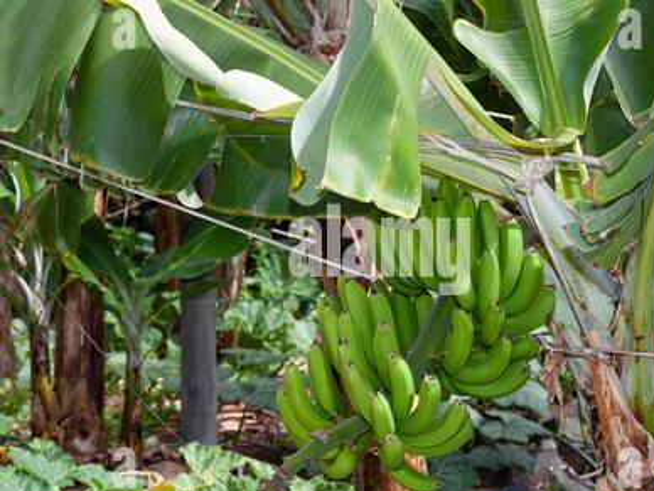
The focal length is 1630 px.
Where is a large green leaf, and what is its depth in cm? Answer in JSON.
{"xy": [122, 102], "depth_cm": 397.5}
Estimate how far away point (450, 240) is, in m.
3.806
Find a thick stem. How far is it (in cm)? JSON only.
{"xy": [646, 319], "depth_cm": 371.0}
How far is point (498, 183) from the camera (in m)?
3.741
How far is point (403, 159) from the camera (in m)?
3.235
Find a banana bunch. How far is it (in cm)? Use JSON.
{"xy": [395, 328], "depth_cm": 402.1}
